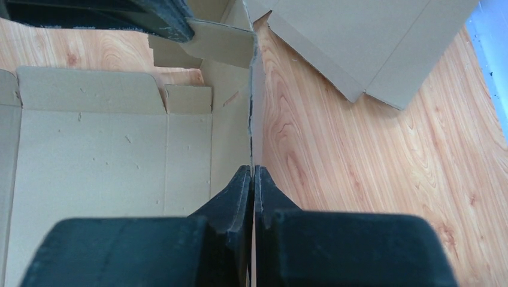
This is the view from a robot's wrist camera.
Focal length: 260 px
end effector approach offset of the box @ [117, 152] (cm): 12
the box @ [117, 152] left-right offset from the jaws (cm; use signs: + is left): +17
